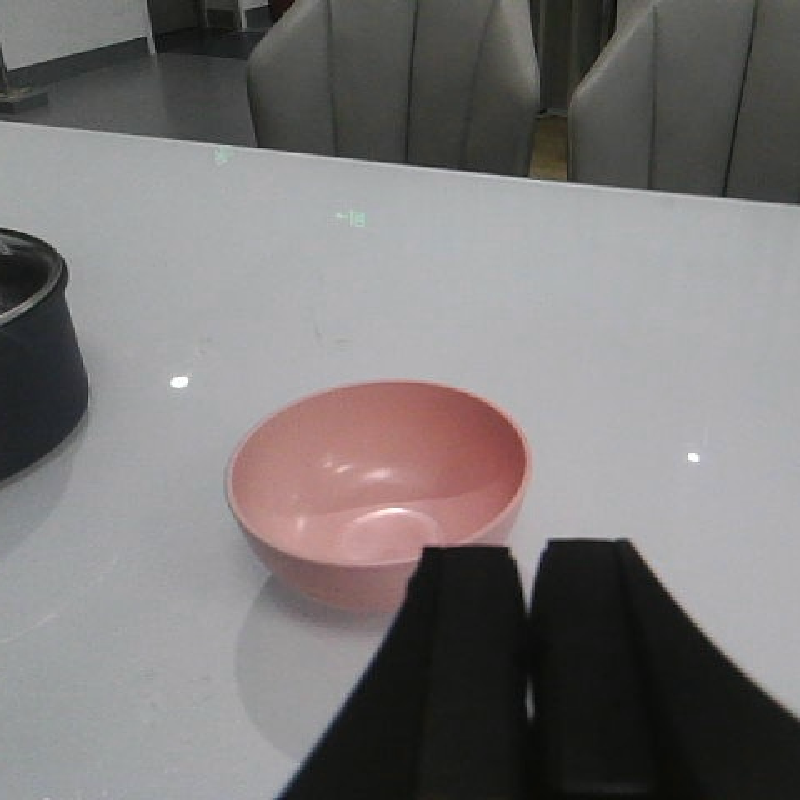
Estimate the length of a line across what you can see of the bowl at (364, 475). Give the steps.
True span ≈ 13.3 cm
Opposite edges: (259, 555), (501, 411)
Span in pixels = √((501 − 259)² + (555 − 411)²) = 282 px
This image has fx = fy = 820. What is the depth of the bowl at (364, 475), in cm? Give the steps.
Depth = focal length × true span / span in pixels = 820 × 13.3 / 282 = 38.7 cm
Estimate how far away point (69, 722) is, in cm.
31.8
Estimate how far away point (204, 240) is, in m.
0.72
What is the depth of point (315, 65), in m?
1.31
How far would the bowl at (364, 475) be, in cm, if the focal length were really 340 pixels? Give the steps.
Depth = focal length × true span / span in pixels = 340 × 13.3 / 282 = 16.0 cm
